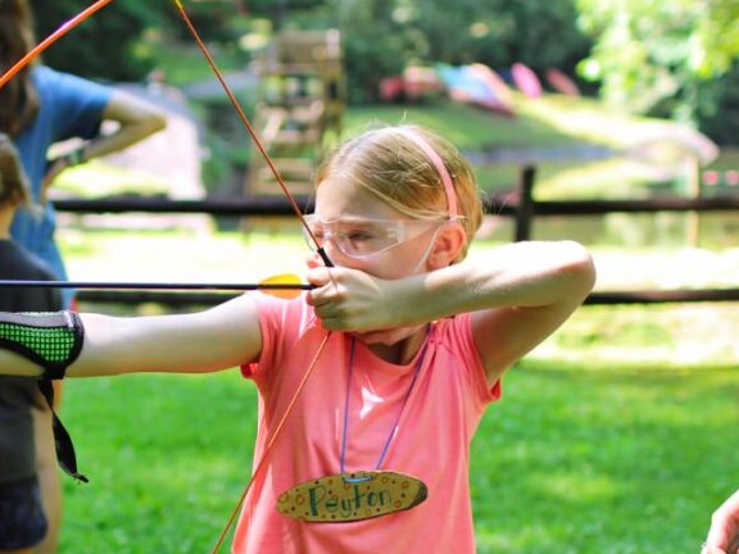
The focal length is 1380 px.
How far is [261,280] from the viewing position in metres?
1.86

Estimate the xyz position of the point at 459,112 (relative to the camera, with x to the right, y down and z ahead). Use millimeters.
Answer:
(1735, -3167, 26911)

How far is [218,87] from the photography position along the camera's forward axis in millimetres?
21831

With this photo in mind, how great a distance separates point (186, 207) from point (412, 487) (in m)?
5.26

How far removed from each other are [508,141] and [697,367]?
17859 millimetres

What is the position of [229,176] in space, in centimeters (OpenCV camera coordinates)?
(-200, -143, 1976)

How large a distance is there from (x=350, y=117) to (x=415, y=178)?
22.4m

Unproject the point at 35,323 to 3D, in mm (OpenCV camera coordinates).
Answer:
(-420, 59, 1725)

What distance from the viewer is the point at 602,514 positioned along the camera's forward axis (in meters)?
5.02

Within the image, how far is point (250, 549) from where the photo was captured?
6.23 ft

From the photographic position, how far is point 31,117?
11.6 ft

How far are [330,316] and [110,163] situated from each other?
15.7 m

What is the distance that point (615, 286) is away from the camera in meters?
10.2

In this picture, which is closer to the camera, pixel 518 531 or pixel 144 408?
pixel 518 531

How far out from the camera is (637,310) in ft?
30.4

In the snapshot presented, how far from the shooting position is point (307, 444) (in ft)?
6.15

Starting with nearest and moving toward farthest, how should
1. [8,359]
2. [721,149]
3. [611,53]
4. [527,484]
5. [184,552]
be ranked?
[8,359] < [184,552] < [527,484] < [611,53] < [721,149]

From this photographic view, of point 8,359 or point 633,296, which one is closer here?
point 8,359

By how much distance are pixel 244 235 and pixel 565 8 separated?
18361mm

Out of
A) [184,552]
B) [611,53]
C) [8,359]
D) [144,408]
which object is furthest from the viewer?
[611,53]

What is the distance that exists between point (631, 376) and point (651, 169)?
13974 millimetres

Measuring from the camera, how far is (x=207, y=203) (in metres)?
6.99

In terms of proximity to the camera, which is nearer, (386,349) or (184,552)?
(386,349)
